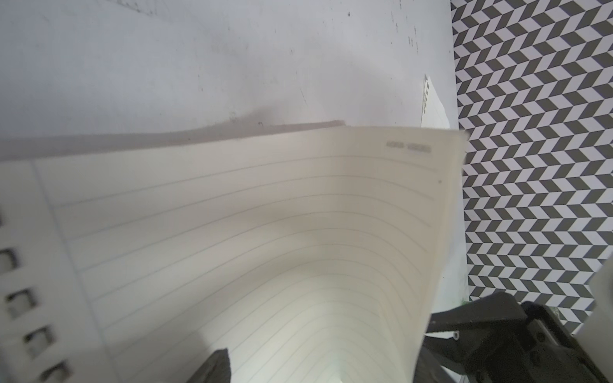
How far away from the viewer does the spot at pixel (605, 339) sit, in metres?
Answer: About 0.130 m.
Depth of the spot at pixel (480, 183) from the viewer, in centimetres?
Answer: About 63.1 cm.
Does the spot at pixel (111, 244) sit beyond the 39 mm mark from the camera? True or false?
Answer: True.
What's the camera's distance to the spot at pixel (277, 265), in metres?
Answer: About 0.128 m.
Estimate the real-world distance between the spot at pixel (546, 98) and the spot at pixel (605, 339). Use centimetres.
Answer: About 59.5 cm.
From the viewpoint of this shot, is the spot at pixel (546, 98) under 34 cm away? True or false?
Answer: False.
